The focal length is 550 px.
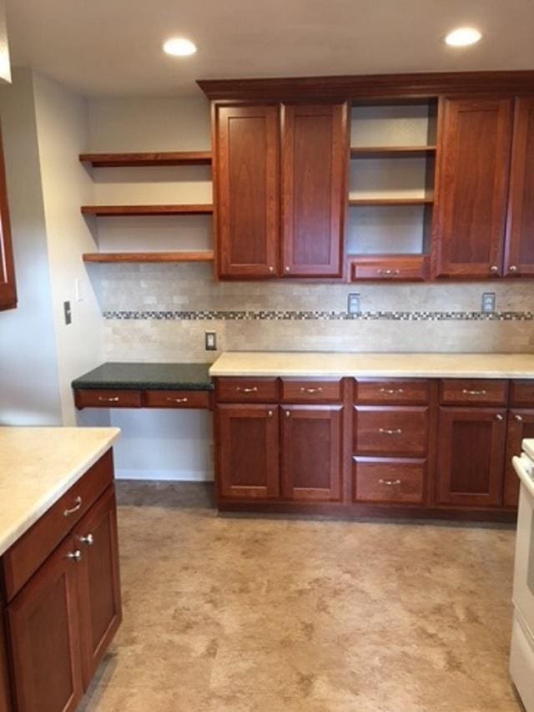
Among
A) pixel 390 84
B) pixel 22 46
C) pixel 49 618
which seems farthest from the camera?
pixel 390 84

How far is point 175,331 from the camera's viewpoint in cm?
369

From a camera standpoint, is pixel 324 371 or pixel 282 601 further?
pixel 324 371

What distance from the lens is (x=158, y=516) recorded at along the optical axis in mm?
3385

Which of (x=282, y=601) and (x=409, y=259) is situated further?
(x=409, y=259)

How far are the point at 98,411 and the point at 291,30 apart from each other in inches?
97.8

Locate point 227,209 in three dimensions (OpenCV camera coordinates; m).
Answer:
(-0.23, -0.86, 3.23)

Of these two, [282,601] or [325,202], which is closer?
[282,601]

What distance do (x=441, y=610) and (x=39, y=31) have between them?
119 inches

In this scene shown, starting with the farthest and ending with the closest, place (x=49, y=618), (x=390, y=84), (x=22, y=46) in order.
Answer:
(x=390, y=84)
(x=22, y=46)
(x=49, y=618)

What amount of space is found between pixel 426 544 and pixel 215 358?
5.64ft

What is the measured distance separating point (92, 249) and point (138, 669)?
243 cm

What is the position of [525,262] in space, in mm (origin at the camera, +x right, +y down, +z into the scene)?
(1476, -534, 3164)

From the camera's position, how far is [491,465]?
10.3 ft

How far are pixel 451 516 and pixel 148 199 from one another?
271 cm

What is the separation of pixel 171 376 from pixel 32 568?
75.2 inches

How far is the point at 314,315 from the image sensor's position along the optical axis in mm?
3604

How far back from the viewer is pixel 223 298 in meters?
3.63

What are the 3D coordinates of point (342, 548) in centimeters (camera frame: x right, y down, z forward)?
(41, 104, 300)

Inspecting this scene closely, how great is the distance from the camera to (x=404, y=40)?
8.03ft

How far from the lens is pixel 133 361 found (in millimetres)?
3742

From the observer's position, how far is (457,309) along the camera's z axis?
3516mm

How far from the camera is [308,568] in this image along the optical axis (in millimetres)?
2811
